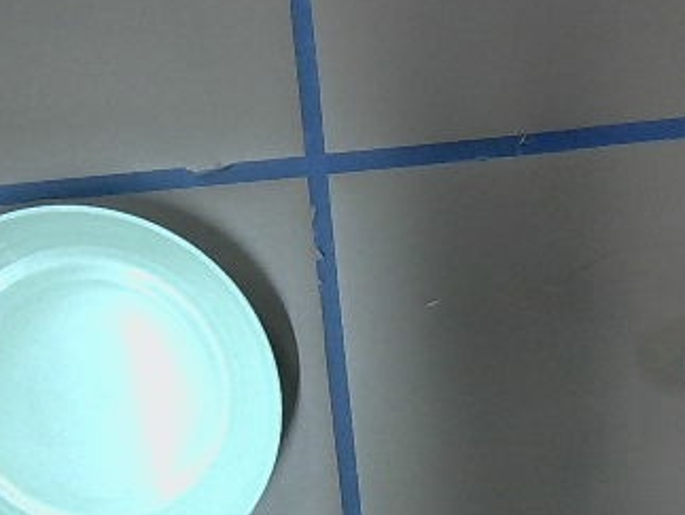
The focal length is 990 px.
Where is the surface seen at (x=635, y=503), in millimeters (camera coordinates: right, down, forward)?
(152, 127, 503)

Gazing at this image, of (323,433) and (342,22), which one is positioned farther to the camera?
(323,433)

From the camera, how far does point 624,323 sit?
48.9cm

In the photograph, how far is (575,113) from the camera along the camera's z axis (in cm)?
47.5

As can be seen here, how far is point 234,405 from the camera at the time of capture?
0.493 m

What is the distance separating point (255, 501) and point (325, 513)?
0.145 ft

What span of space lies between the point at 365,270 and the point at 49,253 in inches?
6.04

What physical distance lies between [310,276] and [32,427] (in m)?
0.161

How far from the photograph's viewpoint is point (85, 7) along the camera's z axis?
479 millimetres

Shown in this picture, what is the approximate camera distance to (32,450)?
50.6 cm

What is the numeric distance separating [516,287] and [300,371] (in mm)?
116

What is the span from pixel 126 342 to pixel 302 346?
0.087 meters

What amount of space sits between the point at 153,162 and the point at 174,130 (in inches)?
0.74

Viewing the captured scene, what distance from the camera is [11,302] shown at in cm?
49.5

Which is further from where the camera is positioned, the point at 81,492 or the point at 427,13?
the point at 81,492

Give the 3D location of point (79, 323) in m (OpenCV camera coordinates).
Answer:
(-0.130, 0.033, 0.496)

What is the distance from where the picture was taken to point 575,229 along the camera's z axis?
48.3 centimetres

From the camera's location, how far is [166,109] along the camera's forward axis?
484 millimetres

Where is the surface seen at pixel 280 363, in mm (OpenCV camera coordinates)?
(-31, 54, 500)

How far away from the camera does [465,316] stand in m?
0.492
